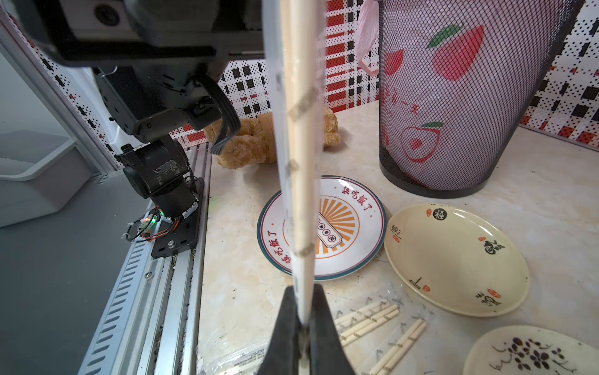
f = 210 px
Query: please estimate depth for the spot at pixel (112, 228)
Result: 421 millimetres
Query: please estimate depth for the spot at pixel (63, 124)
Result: 528 millimetres
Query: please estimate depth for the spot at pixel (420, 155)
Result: 331 millimetres
